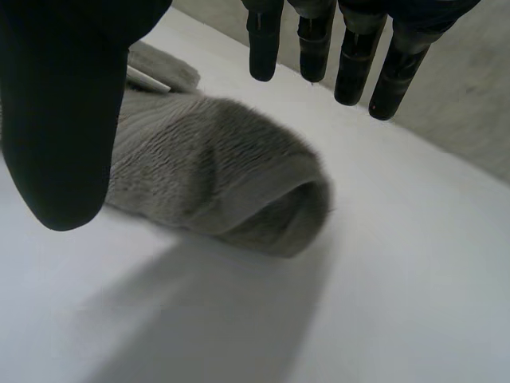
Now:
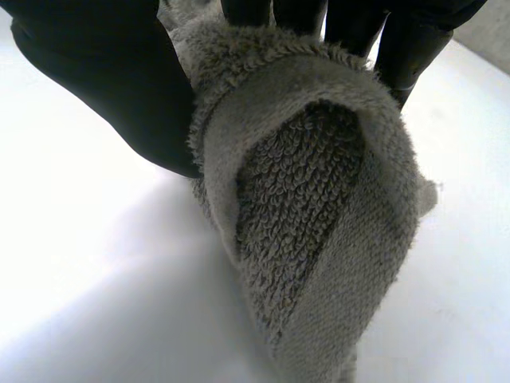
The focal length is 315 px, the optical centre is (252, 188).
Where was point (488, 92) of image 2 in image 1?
[308, 101]
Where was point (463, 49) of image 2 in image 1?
[286, 69]
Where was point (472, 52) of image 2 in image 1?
[294, 70]
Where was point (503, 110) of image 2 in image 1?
[321, 115]
